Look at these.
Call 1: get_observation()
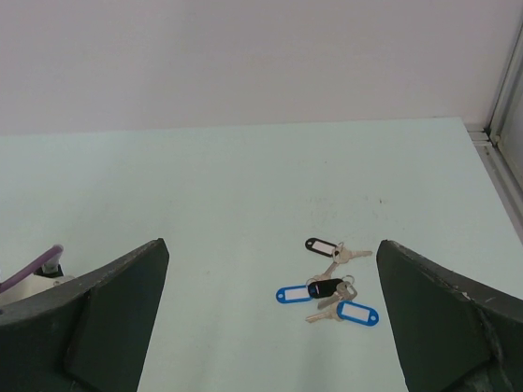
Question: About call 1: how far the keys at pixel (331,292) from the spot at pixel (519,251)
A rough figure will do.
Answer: 25cm

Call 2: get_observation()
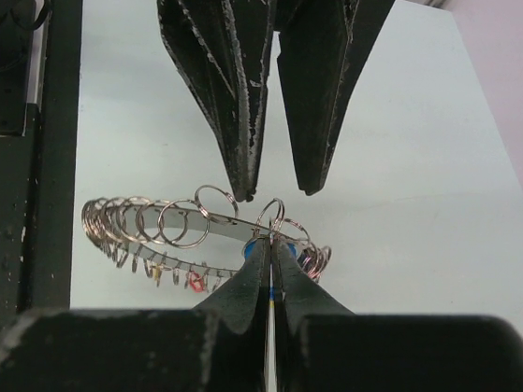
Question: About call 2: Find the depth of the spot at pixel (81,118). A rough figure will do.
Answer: 43cm

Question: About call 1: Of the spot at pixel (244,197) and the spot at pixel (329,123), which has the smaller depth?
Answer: The spot at pixel (244,197)

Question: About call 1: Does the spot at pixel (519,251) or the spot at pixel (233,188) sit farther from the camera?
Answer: The spot at pixel (233,188)

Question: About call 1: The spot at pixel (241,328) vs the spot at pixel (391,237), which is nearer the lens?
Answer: The spot at pixel (241,328)

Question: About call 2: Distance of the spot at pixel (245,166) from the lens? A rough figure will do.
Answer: 13cm

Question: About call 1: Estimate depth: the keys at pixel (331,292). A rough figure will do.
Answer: 44cm

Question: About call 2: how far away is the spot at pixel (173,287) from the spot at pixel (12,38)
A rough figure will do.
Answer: 32cm

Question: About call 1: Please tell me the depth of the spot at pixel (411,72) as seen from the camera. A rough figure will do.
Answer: 65cm

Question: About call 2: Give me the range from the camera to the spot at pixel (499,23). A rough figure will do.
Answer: 67cm

